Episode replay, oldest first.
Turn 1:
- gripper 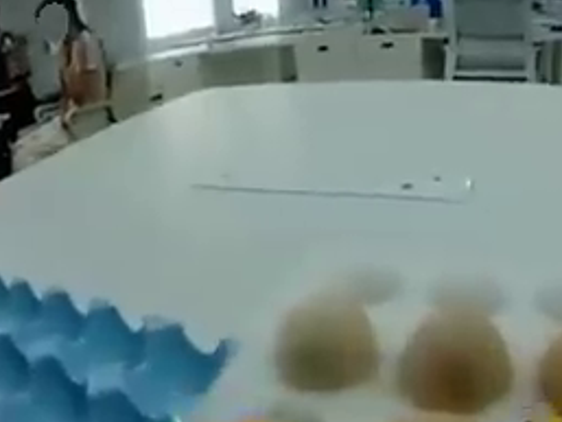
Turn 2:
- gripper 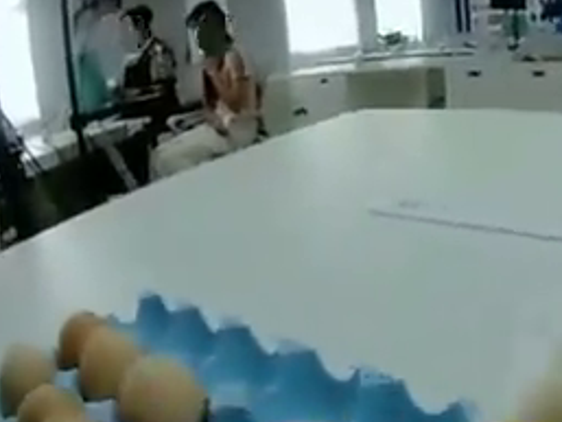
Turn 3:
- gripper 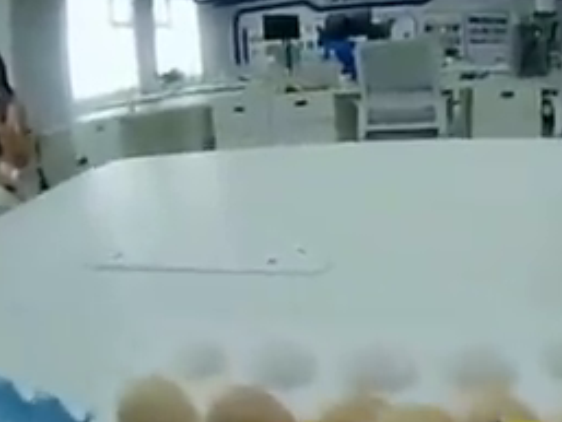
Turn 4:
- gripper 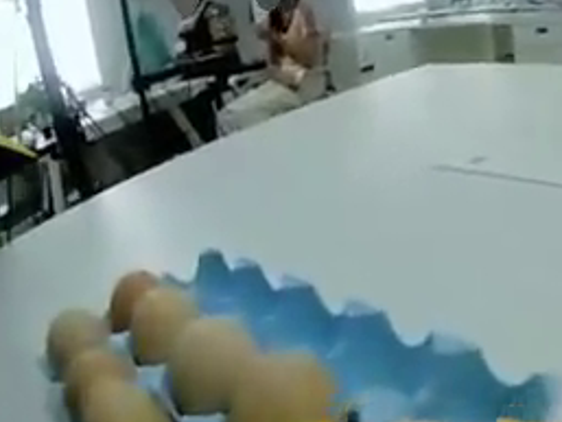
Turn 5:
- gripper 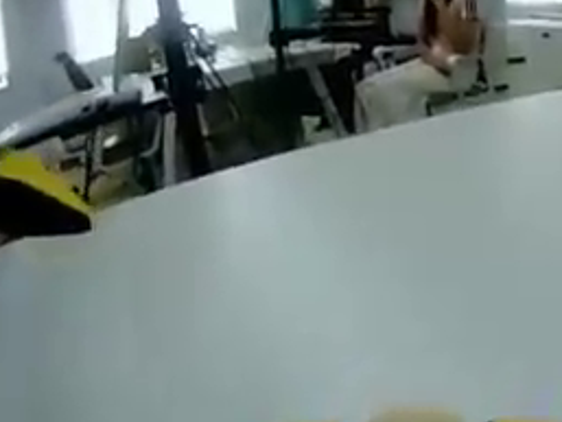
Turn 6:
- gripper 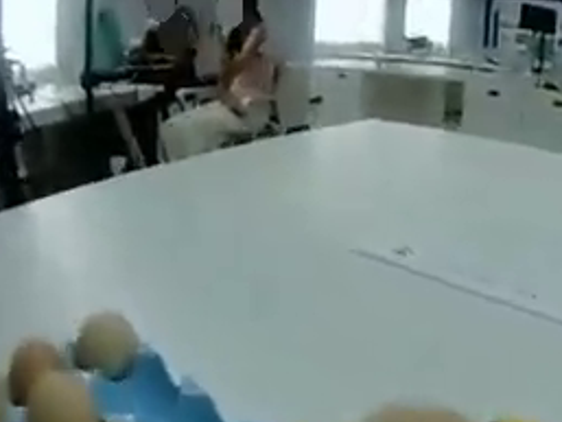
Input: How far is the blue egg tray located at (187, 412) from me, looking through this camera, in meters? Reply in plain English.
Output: Roughly 0.21 m.
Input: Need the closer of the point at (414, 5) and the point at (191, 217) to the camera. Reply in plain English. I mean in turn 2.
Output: It looks like the point at (191, 217) is nearer.
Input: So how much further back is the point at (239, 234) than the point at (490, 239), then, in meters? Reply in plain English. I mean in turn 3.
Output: I'd say 0.12 m.
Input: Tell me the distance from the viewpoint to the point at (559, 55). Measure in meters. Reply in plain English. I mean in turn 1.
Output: I'd say 2.02 m.
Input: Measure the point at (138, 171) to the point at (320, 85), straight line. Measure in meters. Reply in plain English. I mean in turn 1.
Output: About 0.51 m.
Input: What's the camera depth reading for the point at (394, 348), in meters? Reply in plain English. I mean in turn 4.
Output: 0.19 m or so.
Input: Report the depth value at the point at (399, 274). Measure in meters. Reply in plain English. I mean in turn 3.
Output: Estimated at 0.38 m.
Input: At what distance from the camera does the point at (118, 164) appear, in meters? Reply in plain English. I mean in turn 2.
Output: The camera is 2.15 m from the point at (118, 164).
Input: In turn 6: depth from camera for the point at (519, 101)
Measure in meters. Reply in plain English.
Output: Looks like 2.22 m.
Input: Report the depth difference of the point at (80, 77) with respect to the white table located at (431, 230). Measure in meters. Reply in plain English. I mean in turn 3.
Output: Around 4.54 m deeper.
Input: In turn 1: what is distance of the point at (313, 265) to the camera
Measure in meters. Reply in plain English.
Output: Its depth is about 0.30 m.
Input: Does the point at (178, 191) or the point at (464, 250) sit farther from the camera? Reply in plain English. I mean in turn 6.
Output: The point at (178, 191), I'd say.
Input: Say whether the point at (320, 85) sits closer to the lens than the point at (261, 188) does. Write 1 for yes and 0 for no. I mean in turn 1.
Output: 0
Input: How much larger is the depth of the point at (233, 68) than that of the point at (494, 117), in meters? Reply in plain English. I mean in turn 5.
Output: I'd say 1.30 m.
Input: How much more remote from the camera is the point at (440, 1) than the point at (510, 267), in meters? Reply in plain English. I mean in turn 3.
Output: Close to 4.92 m.
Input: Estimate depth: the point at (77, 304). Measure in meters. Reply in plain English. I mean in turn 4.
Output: 0.36 m or so.
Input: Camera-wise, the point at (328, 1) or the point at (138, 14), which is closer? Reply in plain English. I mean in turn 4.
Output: The closer one is the point at (138, 14).
